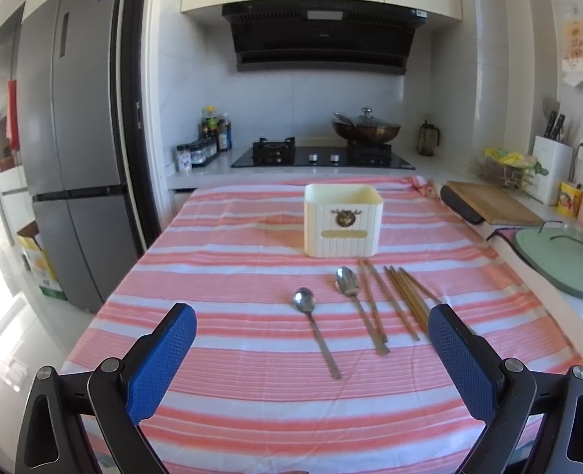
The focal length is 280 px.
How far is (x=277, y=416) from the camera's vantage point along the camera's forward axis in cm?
27.2

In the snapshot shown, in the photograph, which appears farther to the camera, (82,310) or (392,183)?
(82,310)

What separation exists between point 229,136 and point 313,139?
0.462 metres

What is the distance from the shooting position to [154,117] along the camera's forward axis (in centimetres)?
83.9

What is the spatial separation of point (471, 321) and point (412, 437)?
0.245 m

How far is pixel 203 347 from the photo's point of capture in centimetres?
37.1

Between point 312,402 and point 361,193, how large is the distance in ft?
1.550

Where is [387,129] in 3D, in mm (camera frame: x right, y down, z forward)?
(398, -450, 1039)

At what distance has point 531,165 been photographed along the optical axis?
27.98 inches

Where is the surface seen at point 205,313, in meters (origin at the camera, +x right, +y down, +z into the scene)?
(-0.145, 0.128, 0.435)

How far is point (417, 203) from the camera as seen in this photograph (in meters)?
0.832

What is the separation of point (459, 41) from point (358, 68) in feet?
1.761

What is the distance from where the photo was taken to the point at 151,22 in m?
0.651

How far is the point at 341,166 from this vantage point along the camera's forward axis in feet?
3.379

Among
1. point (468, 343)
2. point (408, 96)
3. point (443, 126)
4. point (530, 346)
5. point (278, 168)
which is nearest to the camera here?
point (468, 343)

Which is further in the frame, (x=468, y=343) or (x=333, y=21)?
(x=333, y=21)

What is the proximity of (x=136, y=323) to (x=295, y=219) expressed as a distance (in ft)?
1.578

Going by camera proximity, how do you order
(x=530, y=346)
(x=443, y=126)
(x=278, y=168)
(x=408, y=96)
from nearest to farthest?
(x=530, y=346), (x=278, y=168), (x=443, y=126), (x=408, y=96)

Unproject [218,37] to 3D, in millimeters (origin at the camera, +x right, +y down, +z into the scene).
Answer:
(-422, -1075, 1178)

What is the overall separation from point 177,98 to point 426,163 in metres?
1.156

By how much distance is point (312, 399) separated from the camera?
0.294 meters

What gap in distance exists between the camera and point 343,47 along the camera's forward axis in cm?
107.1

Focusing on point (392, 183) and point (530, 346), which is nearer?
point (530, 346)
